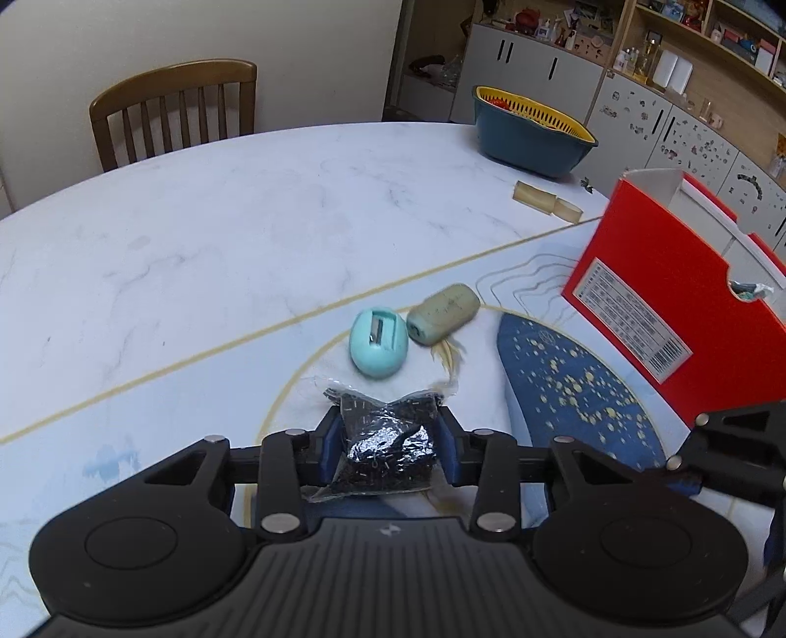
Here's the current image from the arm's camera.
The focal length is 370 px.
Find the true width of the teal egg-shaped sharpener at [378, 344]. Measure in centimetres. Approximately 3.0 centimetres.
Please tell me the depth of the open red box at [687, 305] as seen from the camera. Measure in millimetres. Approximately 182 millimetres.
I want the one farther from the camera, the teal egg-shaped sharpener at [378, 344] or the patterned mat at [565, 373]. The patterned mat.
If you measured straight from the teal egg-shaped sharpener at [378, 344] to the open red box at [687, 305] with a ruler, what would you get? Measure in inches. Approximately 8.0 inches.
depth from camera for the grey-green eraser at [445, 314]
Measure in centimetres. Approximately 21.3 centimetres.
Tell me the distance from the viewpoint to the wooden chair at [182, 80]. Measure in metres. Approximately 0.663 metres.
